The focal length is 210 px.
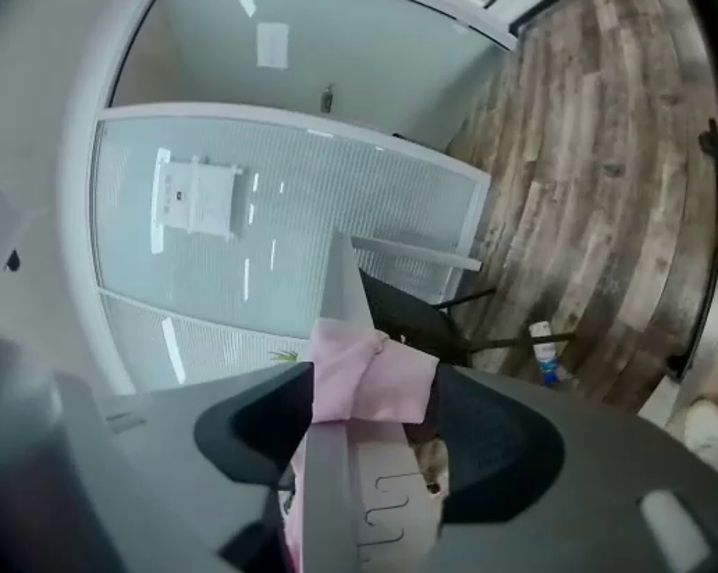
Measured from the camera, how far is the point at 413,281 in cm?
114.5

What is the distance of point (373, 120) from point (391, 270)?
46.56 inches

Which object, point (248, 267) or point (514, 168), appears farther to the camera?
point (248, 267)

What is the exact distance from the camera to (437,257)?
0.93 m

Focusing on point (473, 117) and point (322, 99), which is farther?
point (322, 99)

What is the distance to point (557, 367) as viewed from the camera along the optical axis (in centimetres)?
48.1

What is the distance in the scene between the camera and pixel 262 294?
1.07 m

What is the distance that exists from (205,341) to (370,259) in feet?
3.72

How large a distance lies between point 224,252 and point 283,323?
487 millimetres

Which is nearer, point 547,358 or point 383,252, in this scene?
point 547,358

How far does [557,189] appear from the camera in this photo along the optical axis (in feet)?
1.73

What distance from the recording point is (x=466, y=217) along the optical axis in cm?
100.0

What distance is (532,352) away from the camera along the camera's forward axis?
0.59 meters

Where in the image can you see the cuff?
(366,377)

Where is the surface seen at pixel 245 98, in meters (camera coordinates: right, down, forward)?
(-0.895, -1.395, 1.139)

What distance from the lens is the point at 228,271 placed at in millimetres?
1009

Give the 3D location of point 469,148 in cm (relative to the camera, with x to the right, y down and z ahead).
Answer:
(70.7, -88.4, 108.0)

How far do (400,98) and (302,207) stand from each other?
1056 mm
